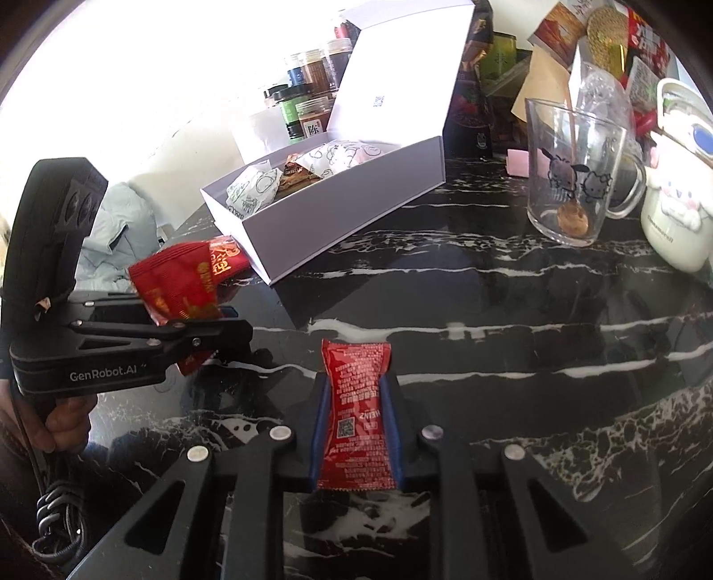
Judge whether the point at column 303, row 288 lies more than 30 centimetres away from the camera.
nope
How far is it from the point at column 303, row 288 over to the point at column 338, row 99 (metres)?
Around 0.354 metres.
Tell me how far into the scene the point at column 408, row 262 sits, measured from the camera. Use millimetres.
Around 194 millimetres.
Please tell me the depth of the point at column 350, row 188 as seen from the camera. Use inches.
The point at column 350, row 188 sits about 8.3 inches away.
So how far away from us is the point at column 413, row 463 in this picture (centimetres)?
About 6.7 centimetres.
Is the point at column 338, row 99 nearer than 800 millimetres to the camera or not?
yep
